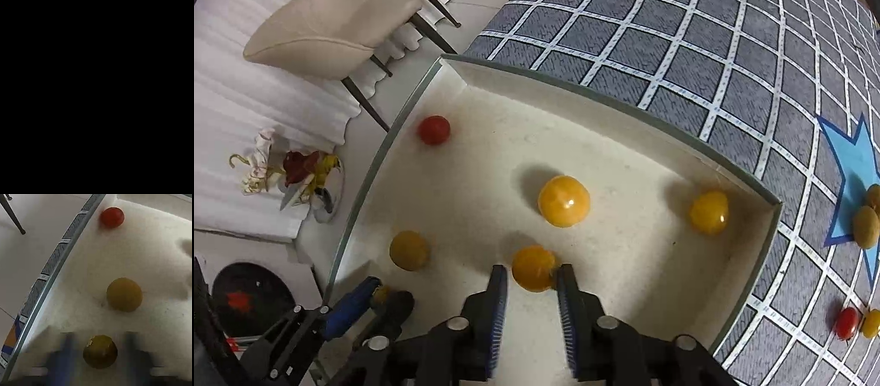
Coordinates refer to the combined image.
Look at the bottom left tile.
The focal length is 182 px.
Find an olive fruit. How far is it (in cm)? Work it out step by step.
Pixel: (100, 352)
Opposite edges: (85, 362), (114, 342)
Size in pixels = √((114 − 85)² + (362 − 342)²) = 35 px
True size ≈ 2.2 cm
Distance from the camera = focal length × true size ÷ size in pixels = 182 × 2.2 ÷ 35 = 11.4 cm
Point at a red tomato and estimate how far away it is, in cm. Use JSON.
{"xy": [112, 217], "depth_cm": 15.8}
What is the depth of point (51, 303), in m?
0.125
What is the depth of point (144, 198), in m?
0.176
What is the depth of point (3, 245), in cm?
86.8
